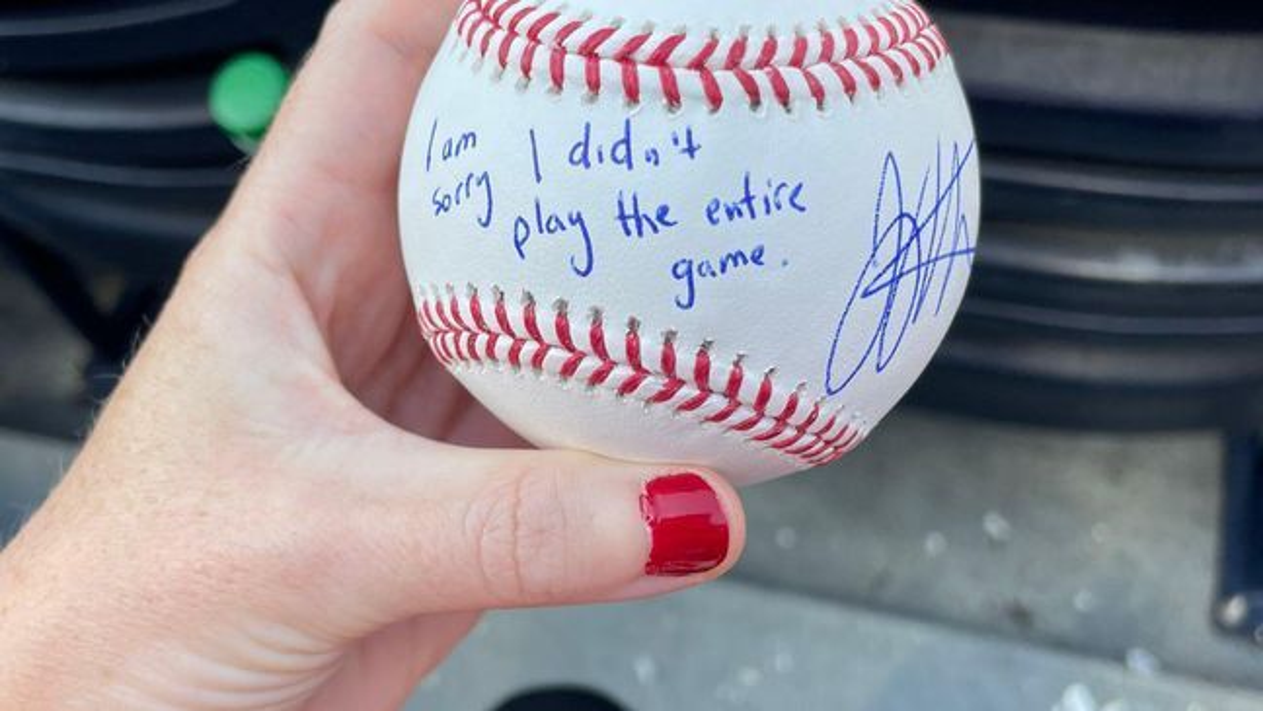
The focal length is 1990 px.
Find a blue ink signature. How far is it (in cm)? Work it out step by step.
Pixel: (905, 263)
Endpoints: (835, 394), (959, 147)
Apparent span = sqrt((959 - 835)^2 + (394 - 147)^2) = 276 px
Physical span: about 3.5 cm
Distance from the camera = focal length * physical span / apparent span = 1990 * 3.5 / 276 = 25.2 cm
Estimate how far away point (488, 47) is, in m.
0.250
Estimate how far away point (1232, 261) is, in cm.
35.7
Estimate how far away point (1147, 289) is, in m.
0.361
